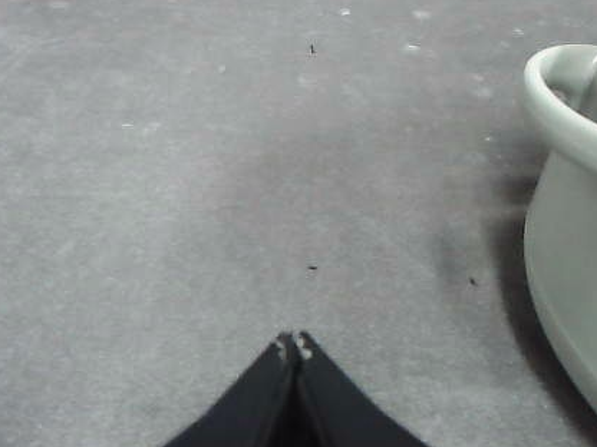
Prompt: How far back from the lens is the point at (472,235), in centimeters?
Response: It's 32.5 centimeters away.

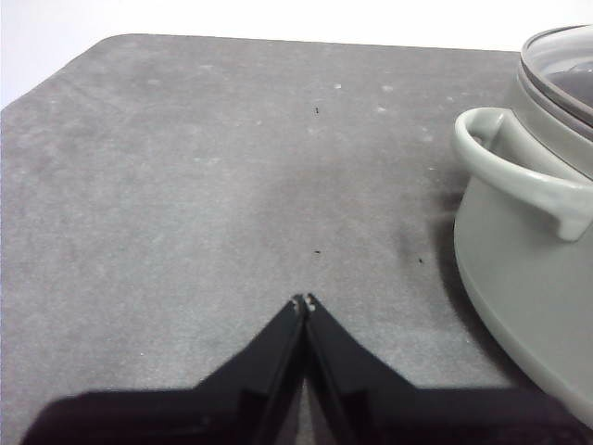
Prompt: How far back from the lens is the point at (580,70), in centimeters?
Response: It's 25.7 centimeters away.

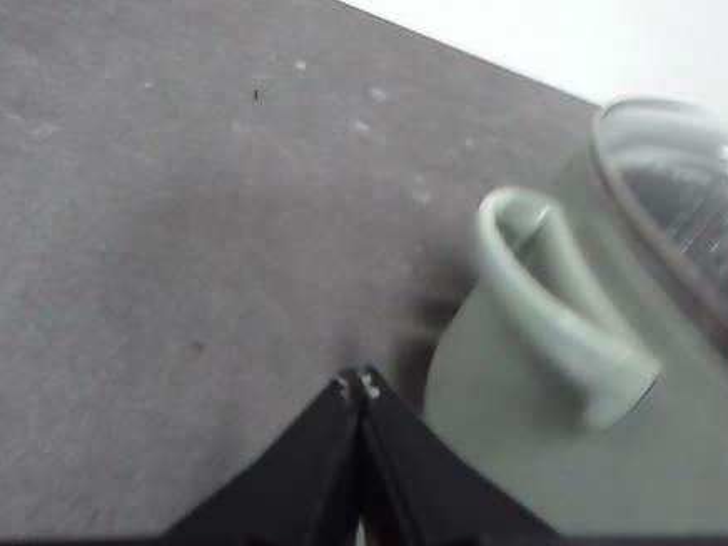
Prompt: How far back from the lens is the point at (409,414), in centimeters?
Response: It's 11.2 centimeters away.

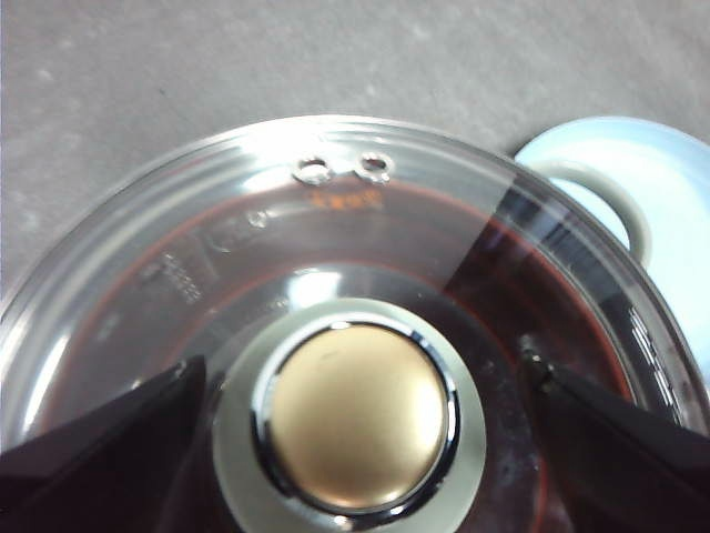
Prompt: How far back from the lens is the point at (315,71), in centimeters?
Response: It's 39.7 centimeters away.

